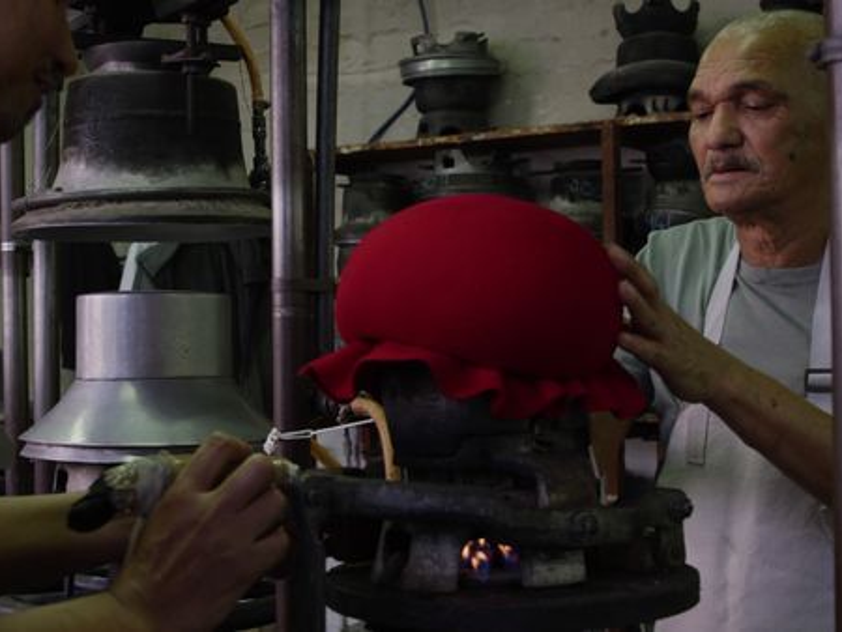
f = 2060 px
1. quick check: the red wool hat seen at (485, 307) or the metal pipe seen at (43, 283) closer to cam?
The red wool hat.
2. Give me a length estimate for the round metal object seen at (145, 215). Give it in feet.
Around 1.0 feet.
